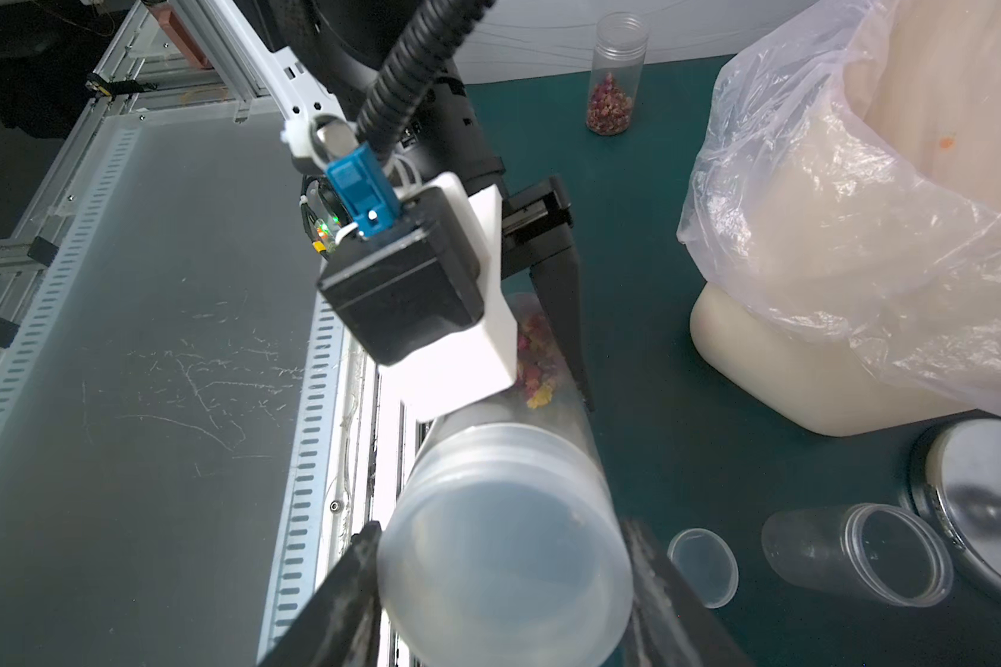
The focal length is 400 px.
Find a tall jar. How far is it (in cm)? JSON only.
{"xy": [621, 30], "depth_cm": 49.2}
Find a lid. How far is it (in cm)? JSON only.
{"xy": [701, 555], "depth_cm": 35.3}
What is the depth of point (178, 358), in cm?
47.0
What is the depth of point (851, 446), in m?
0.385
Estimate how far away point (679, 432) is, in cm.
40.1
